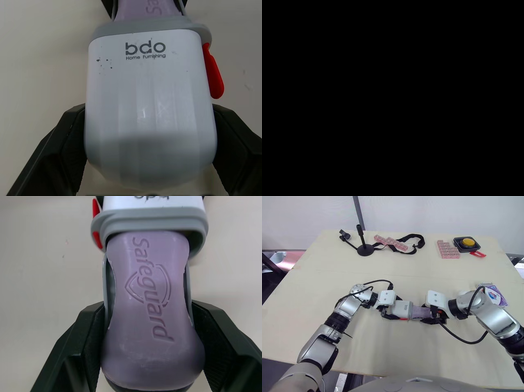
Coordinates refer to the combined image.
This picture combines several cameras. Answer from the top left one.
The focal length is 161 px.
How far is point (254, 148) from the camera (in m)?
0.057
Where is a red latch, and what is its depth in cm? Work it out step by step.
Location: (212, 77)
Opposite edges: (208, 43), (218, 98)
Apparent size = sqrt((218 - 208)^2 + (98 - 43)^2) = 56 px
True size ≈ 3.2 cm
Depth = focal length * true size / apparent size = 161 * 3.2 / 56 = 9.2 cm
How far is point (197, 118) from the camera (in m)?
0.066
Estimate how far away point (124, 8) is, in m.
0.100
